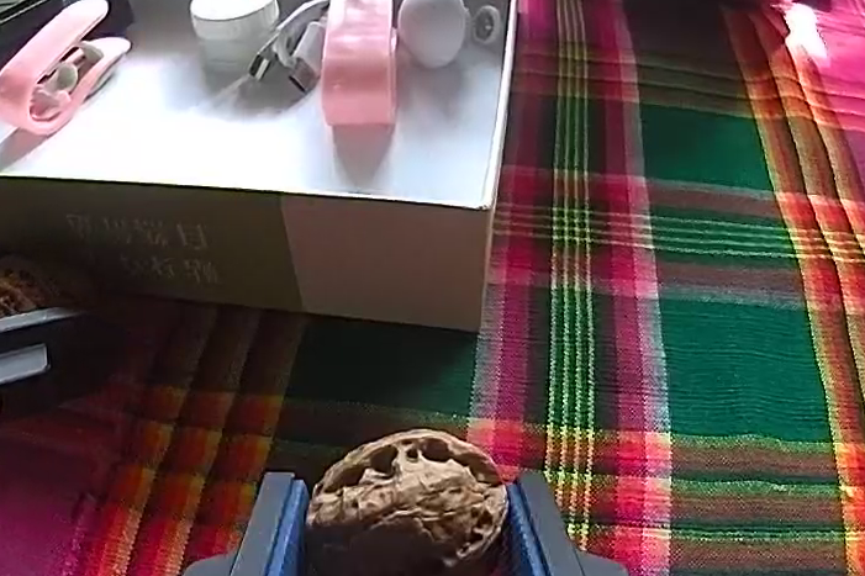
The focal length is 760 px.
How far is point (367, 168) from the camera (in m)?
0.19
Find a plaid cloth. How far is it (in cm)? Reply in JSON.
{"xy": [858, 338], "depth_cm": 15.1}
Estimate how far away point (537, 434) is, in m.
0.14
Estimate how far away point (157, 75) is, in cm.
22.4
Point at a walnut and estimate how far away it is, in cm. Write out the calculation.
Pixel: (405, 522)
Edges: (307, 521), (502, 521)
Span in the image = 502 - 307 = 195 px
Actual span ≈ 2.9 cm
Depth = focal length * actual span / span in the image = 760 * 2.9 / 195 = 11.3 cm
